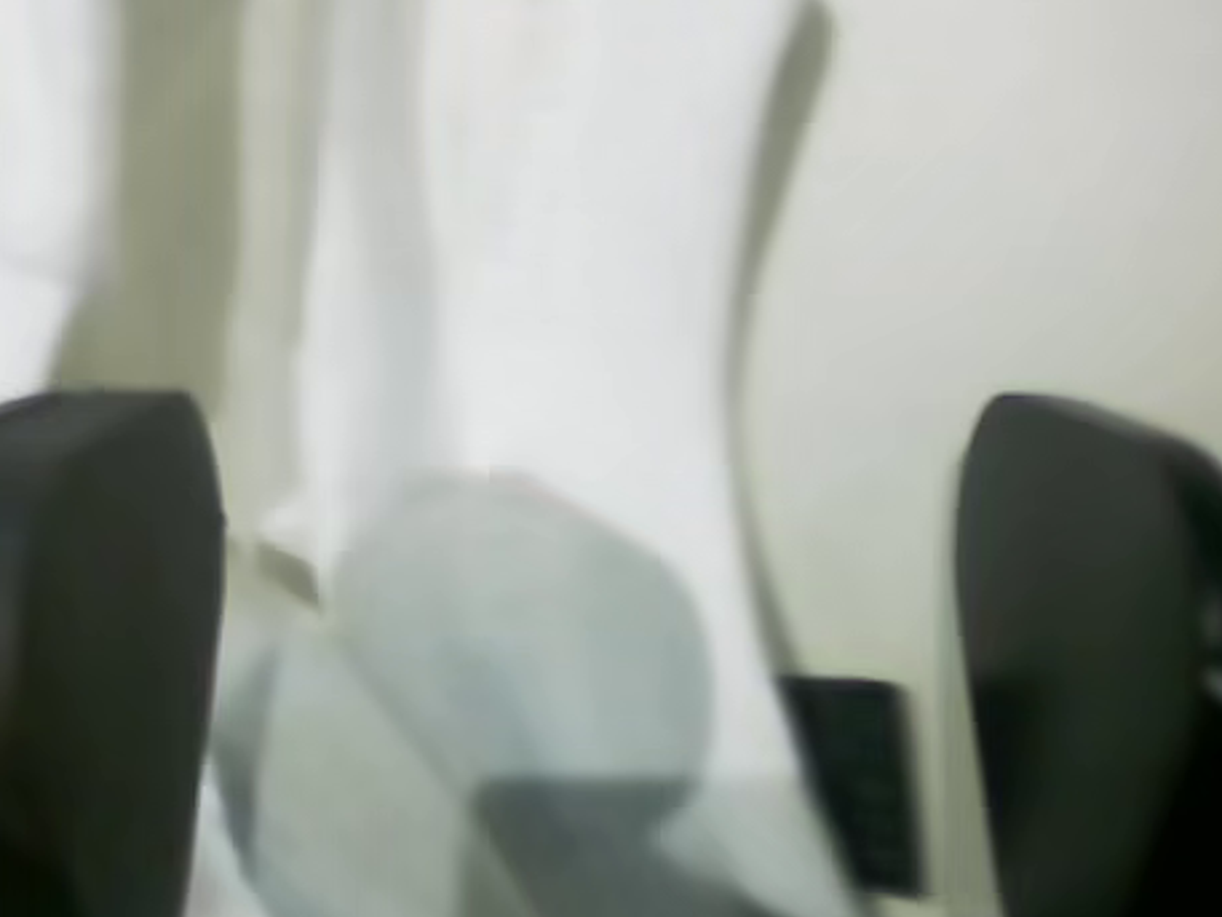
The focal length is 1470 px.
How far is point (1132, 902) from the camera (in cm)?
8.0
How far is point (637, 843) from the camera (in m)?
0.120
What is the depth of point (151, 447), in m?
0.093
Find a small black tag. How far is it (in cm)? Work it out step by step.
Pixel: (843, 709)
Edge pixels: (841, 679), (863, 889)
Apparent size = √((863 - 841)² + (889 - 679)²) = 211 px
Real size ≈ 1.9 cm
Distance from the camera = focal length · real size / apparent size = 1470 · 1.9 / 211 = 13.2 cm
